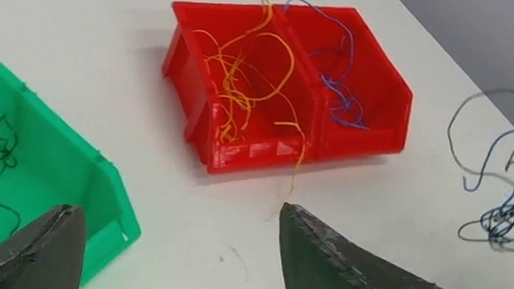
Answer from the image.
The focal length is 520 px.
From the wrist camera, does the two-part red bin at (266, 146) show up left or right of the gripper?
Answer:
The two-part red bin? right.
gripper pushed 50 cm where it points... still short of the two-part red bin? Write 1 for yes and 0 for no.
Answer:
0
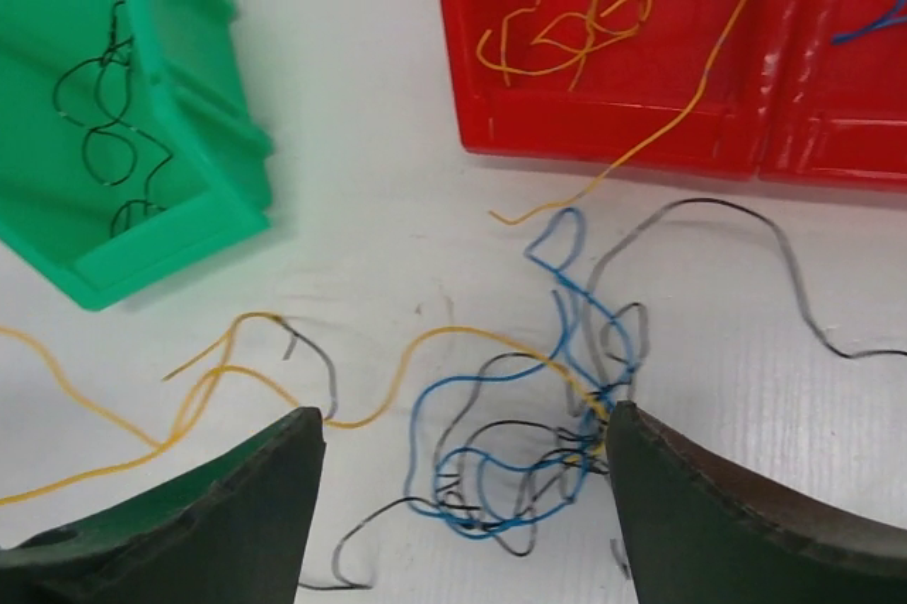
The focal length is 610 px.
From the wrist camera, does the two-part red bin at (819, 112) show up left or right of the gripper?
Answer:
The two-part red bin at (819, 112)? right.
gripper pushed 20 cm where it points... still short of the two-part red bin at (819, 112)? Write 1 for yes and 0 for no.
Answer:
0
